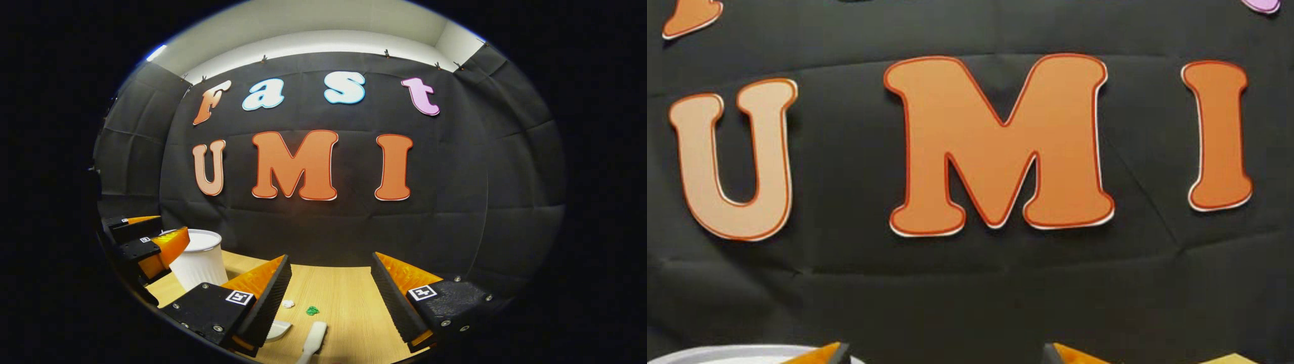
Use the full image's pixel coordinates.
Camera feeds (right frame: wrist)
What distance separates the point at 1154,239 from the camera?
554 mm

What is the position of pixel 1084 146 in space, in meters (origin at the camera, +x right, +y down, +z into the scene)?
(0.160, -0.054, 0.540)

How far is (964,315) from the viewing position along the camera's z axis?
0.55 metres

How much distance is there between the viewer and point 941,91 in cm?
53.1

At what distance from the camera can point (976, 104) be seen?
1.749ft

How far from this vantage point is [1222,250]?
1.835 ft

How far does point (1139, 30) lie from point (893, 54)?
38.5cm

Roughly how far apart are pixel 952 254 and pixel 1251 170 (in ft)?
1.71

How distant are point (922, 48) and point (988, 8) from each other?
0.12 metres

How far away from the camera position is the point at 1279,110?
1.833 ft

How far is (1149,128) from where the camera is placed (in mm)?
546

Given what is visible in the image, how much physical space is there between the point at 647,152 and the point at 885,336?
21.42 inches

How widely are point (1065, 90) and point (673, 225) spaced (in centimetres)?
67.9

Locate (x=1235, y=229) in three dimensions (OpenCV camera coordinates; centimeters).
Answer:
(44.5, 9.7, 55.9)

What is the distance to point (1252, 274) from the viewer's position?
22.34 inches

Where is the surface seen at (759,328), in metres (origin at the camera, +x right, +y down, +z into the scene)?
(-0.338, 0.278, 0.548)

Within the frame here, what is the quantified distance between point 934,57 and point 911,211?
245 millimetres

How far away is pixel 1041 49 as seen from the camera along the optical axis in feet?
1.78
